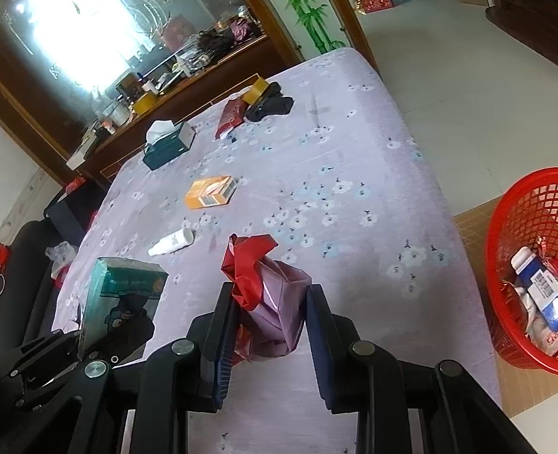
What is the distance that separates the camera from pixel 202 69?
91.9 cm

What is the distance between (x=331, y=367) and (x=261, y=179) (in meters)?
0.433

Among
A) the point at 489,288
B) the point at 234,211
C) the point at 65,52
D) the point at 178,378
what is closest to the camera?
the point at 178,378

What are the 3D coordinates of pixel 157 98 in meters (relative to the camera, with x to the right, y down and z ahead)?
(-0.474, -0.500, 0.999)

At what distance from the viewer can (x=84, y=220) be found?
1283 mm

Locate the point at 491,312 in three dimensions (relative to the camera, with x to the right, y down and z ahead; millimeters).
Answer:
(202, 83, 216)

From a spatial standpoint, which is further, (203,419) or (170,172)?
(170,172)

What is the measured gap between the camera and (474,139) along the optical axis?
119.9 cm

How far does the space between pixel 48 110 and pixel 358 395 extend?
178.6cm

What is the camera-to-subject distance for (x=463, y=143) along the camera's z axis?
122.0 centimetres

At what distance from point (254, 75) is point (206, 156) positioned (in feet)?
1.588

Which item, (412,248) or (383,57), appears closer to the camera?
(412,248)

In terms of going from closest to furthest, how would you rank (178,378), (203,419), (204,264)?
(178,378) < (203,419) < (204,264)

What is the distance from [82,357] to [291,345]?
0.143 metres

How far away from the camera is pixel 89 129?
1214mm

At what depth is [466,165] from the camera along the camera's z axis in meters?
1.149

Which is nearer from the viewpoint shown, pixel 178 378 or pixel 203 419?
pixel 178 378

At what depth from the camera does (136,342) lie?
0.165m

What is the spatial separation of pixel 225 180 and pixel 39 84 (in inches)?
59.83

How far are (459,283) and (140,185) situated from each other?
799 mm

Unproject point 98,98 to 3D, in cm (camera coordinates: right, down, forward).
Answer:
(-89.9, -63.3, 115.7)

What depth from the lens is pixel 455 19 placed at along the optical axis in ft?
6.371

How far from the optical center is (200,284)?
413 millimetres
